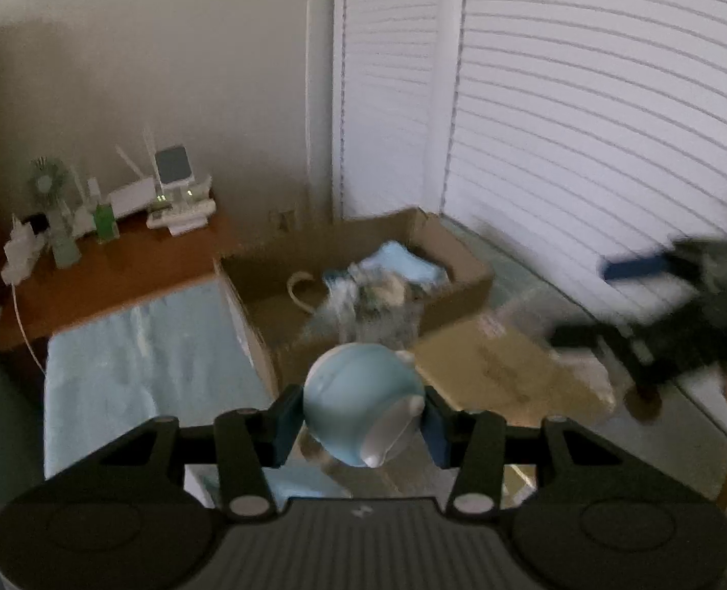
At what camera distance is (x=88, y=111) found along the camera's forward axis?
596 mm

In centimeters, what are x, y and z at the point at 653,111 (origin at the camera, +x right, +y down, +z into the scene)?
(28.4, -18.2, 25.8)

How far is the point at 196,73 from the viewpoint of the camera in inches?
27.41

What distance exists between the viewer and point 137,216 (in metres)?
0.68

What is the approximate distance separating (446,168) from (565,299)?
0.28 metres

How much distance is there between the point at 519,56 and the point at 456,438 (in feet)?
1.52

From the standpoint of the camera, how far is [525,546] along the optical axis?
44mm

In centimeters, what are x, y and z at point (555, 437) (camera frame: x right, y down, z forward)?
(4.5, 3.4, 7.8)

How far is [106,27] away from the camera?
0.51 metres

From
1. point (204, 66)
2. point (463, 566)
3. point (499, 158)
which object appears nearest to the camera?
point (463, 566)

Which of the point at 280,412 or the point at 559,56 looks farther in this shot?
the point at 559,56

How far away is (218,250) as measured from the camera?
58.7 centimetres

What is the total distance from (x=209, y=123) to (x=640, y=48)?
84.8cm

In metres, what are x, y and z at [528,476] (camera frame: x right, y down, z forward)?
(0.095, 0.104, 0.186)

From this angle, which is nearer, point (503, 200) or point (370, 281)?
point (370, 281)

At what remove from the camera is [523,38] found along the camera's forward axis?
1.163 ft

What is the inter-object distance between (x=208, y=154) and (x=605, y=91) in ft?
2.71

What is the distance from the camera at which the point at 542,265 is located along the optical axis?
0.46m

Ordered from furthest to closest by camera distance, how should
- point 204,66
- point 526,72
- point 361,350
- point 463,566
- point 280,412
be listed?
point 204,66 > point 526,72 > point 361,350 > point 280,412 > point 463,566

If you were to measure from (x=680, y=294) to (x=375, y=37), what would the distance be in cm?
69.6

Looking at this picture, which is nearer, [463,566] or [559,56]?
[463,566]

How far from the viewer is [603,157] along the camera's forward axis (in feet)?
1.09

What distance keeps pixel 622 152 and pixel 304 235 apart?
1.135 feet
